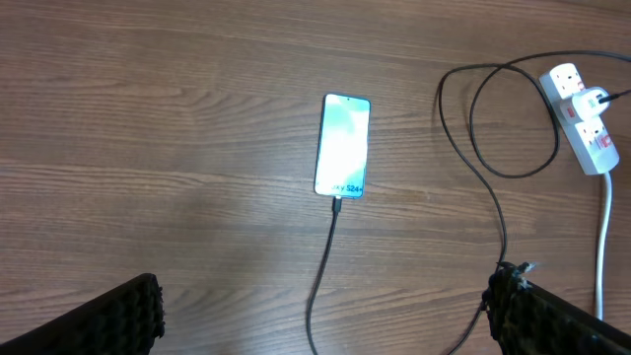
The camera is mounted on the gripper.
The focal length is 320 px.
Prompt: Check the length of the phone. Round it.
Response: ~16 cm

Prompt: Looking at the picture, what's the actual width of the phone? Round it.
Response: ~7 cm

